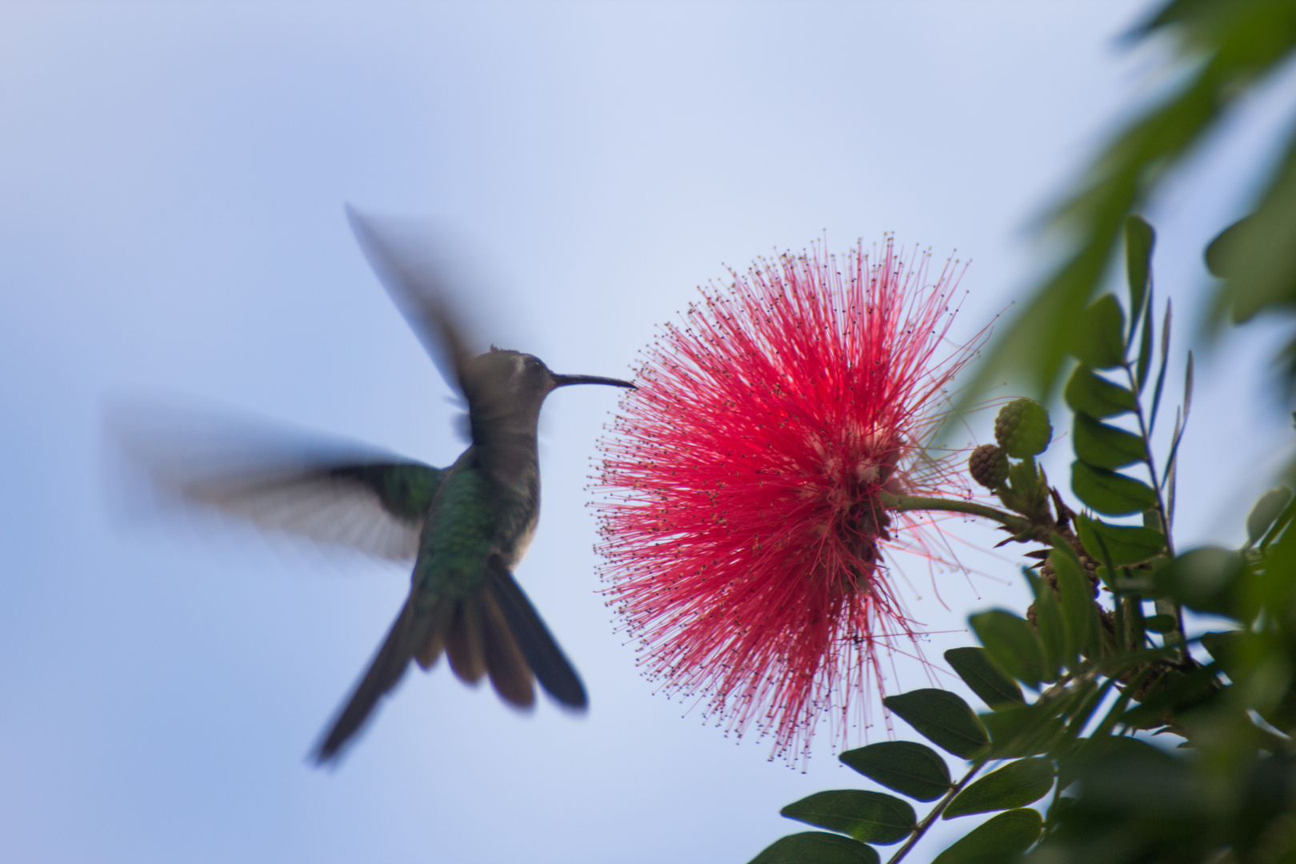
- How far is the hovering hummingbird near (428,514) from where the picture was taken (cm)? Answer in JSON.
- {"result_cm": 23.2}
